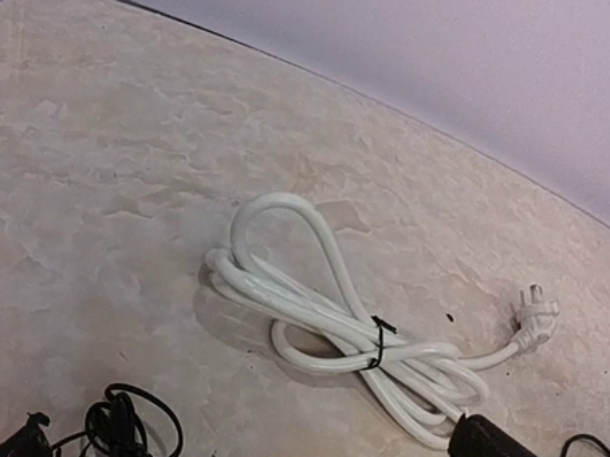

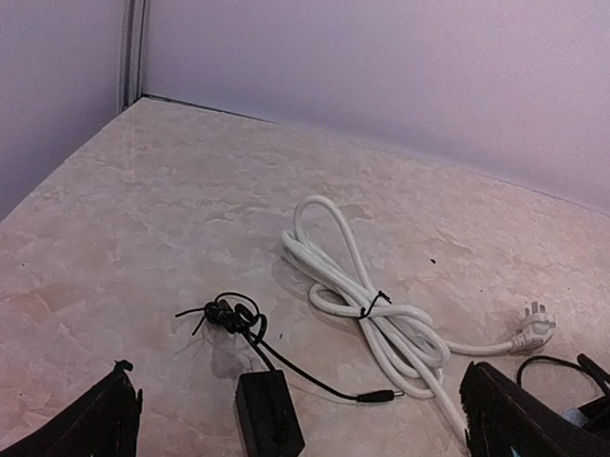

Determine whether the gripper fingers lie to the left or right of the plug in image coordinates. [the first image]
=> left
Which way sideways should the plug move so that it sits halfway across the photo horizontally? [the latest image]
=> left
